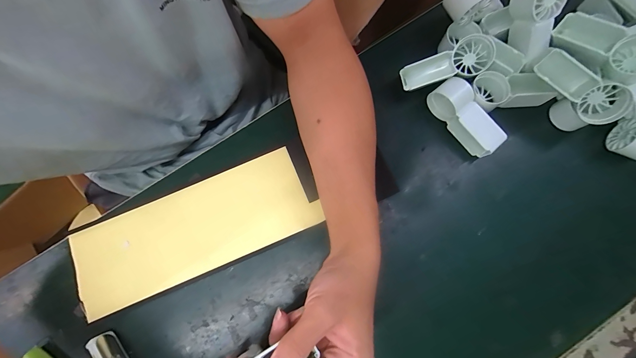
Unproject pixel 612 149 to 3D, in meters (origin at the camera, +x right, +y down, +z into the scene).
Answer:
(0.334, -0.034, 0.313)

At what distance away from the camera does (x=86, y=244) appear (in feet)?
1.092

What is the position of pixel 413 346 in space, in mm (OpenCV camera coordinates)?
(103, 181, 298)

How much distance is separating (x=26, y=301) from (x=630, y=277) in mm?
680

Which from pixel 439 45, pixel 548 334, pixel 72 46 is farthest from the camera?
pixel 439 45

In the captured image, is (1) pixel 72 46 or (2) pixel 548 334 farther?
(2) pixel 548 334

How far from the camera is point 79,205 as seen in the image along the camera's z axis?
0.883 m

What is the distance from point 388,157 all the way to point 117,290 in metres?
0.361

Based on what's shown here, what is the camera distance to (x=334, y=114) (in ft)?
0.885

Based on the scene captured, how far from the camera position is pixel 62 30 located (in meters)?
0.196

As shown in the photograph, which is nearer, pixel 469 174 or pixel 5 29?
pixel 5 29

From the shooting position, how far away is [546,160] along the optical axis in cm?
34.2

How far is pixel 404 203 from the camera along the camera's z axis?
31.8 cm

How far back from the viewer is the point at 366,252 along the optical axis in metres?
0.243

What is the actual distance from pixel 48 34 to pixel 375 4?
300 millimetres

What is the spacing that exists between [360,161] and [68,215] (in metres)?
1.024

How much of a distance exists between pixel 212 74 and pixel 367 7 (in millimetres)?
197

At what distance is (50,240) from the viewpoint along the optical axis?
82.6cm

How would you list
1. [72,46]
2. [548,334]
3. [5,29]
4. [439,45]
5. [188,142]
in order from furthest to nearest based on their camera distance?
[188,142]
[439,45]
[548,334]
[72,46]
[5,29]

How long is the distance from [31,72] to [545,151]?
1.693ft

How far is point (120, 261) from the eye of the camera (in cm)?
34.3

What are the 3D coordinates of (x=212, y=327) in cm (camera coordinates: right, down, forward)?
(-11.5, 16.3, 30.3)

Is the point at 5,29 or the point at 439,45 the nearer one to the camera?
the point at 5,29
